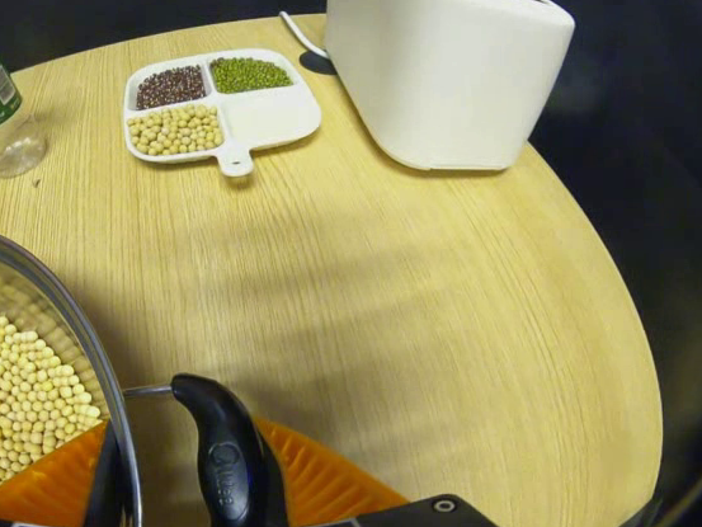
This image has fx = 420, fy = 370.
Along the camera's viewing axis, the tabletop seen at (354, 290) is 24 centimetres out.
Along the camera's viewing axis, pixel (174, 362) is 20 centimetres out.
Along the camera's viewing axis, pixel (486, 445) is 21 centimetres out.
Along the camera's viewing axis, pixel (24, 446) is 13 centimetres out.
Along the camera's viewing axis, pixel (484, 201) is 30 centimetres out.
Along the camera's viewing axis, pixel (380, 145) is 29 centimetres out.
